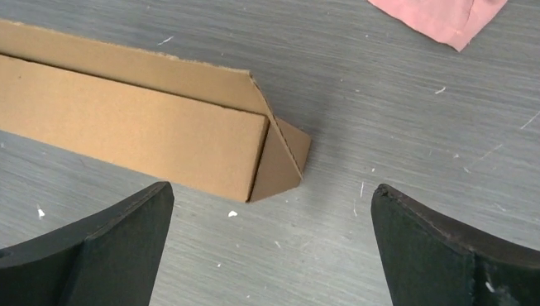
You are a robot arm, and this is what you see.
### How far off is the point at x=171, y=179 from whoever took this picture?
Approx. 25.3 cm.

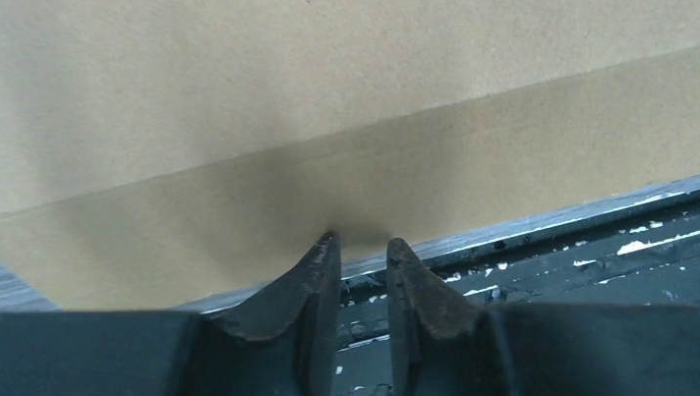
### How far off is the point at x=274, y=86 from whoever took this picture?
Approx. 11.6 cm.

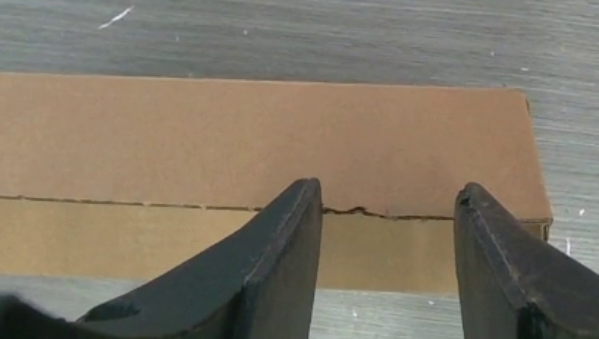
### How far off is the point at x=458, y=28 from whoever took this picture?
Approx. 37.4 cm.

